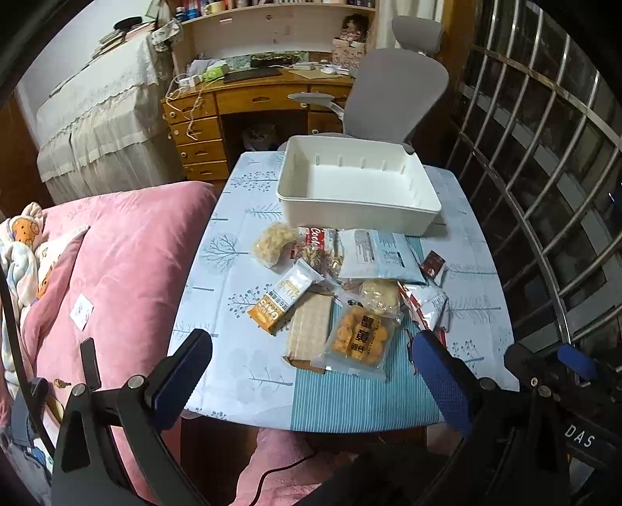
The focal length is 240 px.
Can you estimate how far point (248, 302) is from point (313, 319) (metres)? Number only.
0.119

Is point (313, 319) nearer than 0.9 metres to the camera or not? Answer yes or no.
yes

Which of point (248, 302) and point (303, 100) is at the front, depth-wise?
point (248, 302)

